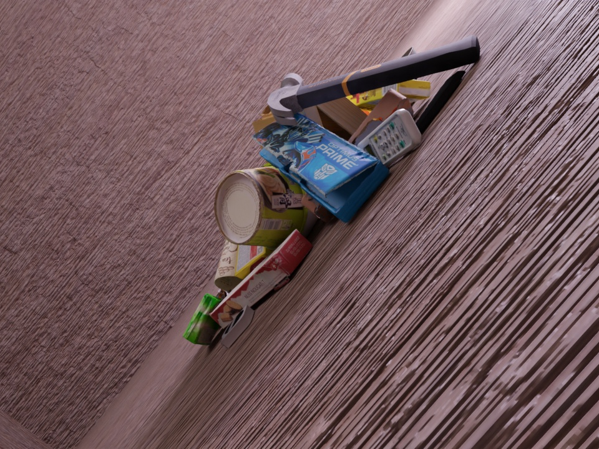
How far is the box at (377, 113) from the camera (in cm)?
88.8
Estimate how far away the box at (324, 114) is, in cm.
104.4
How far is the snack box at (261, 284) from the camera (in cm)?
94.6
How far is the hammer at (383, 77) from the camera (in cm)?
82.3
